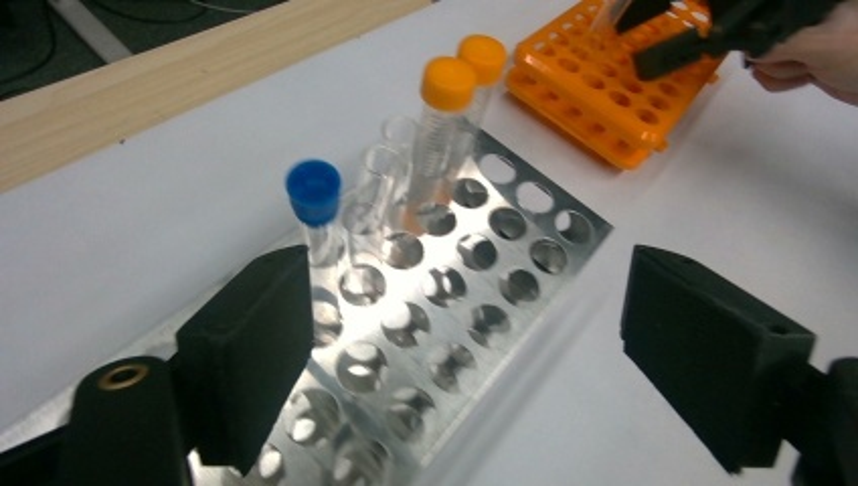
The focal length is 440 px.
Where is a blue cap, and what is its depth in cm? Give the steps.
Pixel: (314, 183)
Edges: (313, 160), (313, 225)
Apparent span = 225 − 160 = 65 px
Physical span ≈ 2.0 cm
Depth = focal length × physical span ÷ apparent span = 440 × 2.0 ÷ 65 = 13.5 cm
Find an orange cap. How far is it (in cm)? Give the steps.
Pixel: (448, 86)
Edges: (421, 84), (476, 84)
Apparent span = 476 − 421 = 55 px
Physical span ≈ 2.1 cm
Depth = focal length × physical span ÷ apparent span = 440 × 2.1 ÷ 55 = 16.8 cm
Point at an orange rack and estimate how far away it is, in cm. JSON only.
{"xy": [573, 79], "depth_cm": 31.4}
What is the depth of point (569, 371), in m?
0.252
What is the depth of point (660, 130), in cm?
30.3
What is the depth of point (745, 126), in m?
0.405
